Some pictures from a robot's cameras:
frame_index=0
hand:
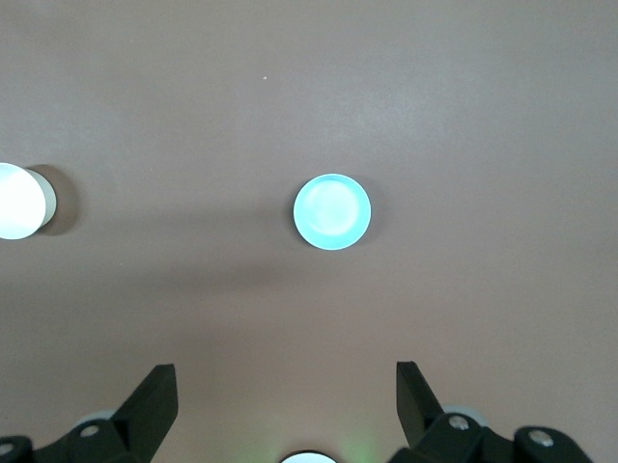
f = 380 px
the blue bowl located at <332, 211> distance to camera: 61.6 cm.
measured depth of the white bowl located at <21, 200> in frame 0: 57.3 cm.
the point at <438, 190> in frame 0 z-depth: 61.8 cm.
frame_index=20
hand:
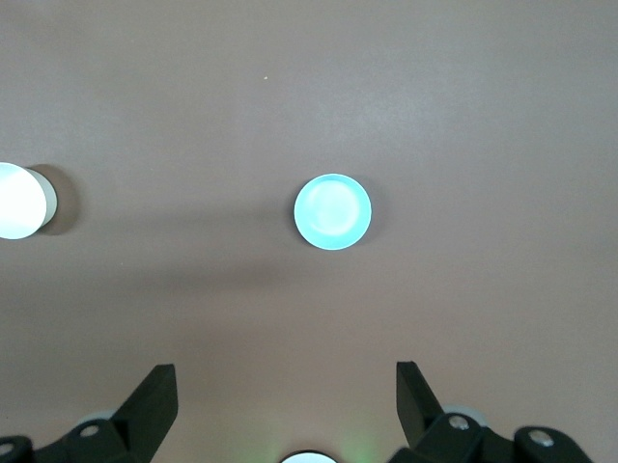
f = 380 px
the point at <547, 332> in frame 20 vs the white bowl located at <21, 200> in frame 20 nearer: The white bowl located at <21, 200> in frame 20.
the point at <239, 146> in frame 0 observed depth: 60.6 cm.
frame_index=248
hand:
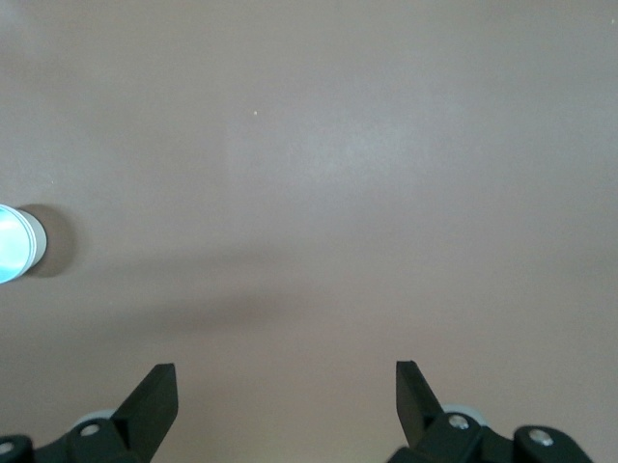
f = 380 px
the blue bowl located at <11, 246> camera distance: 55.6 cm.
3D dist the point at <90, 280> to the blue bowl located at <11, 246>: 12.0 cm.
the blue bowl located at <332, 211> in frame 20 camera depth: 61.5 cm.
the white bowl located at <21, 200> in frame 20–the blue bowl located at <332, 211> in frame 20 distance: 48.6 cm.
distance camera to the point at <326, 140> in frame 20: 60.3 cm.
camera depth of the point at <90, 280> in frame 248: 62.1 cm.
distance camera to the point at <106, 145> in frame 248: 59.7 cm.
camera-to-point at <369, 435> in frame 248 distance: 67.3 cm.
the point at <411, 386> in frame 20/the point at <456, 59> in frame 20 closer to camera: The point at <411, 386> in frame 20.
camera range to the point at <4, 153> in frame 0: 61.0 cm.
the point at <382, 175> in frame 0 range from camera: 61.4 cm.
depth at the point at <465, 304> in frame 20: 65.8 cm.
